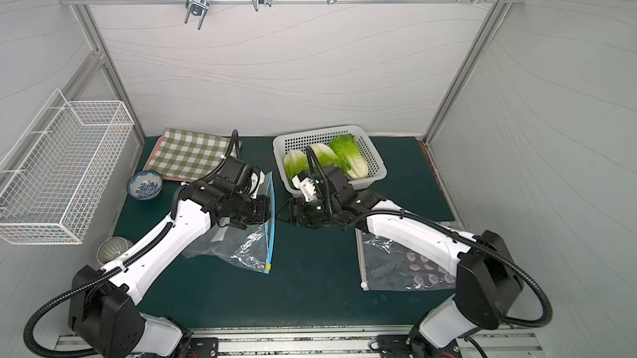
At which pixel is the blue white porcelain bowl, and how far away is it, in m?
(145, 185), 1.071 m
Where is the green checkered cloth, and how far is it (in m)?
(183, 155), 1.176 m
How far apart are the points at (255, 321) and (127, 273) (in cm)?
47.9
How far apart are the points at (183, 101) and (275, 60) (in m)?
0.380
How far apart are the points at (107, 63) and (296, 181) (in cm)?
72.1
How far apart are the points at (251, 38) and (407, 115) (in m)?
0.669
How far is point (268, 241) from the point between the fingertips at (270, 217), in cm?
6.3
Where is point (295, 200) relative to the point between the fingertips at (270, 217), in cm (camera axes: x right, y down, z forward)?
6.1, -5.1, -5.9
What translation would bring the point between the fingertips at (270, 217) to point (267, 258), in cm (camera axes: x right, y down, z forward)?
-0.8, 9.8, -3.1
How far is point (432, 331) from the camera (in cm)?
62.4
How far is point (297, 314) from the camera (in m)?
0.821
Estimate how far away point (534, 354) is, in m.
0.757
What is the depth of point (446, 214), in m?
1.022
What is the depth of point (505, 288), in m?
0.466
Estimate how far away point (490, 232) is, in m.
0.481
